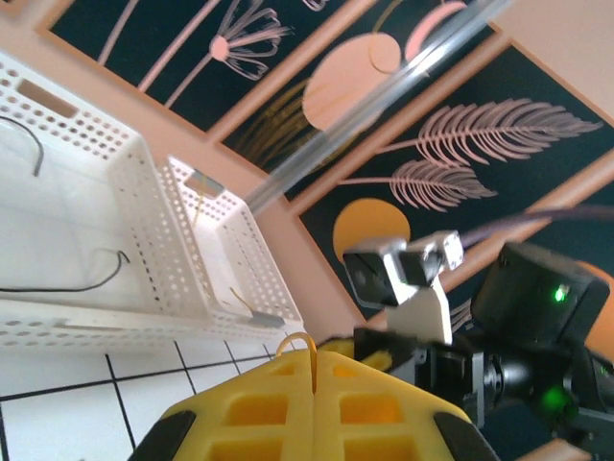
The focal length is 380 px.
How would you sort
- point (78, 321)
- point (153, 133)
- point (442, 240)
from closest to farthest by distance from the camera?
1. point (442, 240)
2. point (78, 321)
3. point (153, 133)

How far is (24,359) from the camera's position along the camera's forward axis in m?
0.311

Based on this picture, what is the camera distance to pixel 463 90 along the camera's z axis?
0.841 meters

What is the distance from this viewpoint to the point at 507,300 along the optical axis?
0.837 ft

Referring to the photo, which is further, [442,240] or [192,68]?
[192,68]

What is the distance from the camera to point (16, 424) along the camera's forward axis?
27.8 cm

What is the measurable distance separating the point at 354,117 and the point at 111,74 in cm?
54.6

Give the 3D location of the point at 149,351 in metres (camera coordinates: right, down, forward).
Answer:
(-0.173, 0.131, 0.418)

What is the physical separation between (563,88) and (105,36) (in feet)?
2.724

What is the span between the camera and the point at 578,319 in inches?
9.93

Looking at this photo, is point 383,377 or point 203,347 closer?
point 383,377

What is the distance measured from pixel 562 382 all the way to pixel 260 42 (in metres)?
0.623

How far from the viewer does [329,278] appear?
889 millimetres

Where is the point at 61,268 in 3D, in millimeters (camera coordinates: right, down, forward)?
(-256, 38, 396)

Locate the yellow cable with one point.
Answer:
(307, 340)

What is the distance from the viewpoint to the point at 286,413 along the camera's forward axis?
0.065m

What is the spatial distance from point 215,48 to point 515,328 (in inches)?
22.71

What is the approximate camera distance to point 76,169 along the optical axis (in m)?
0.518
